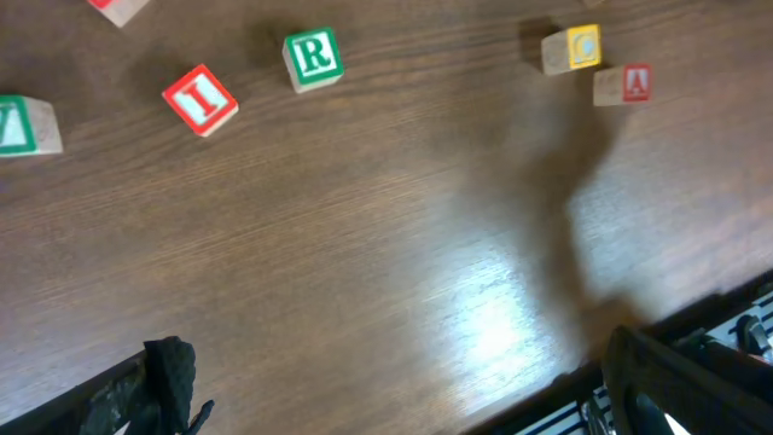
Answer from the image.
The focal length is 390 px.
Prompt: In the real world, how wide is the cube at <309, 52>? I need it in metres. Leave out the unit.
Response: 0.033

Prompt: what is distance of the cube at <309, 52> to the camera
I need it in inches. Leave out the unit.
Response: 9.6

